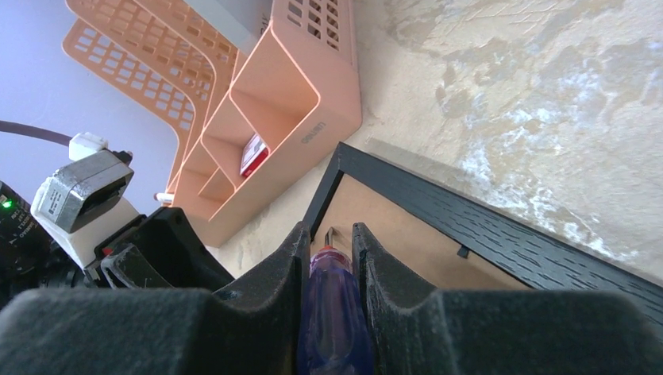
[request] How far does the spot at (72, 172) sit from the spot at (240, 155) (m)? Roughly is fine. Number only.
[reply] 0.20
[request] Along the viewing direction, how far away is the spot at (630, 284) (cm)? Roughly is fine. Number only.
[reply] 9
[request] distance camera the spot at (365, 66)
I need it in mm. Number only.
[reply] 311
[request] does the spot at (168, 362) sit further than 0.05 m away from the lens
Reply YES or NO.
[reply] NO
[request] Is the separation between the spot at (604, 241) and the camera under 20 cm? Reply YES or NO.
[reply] YES
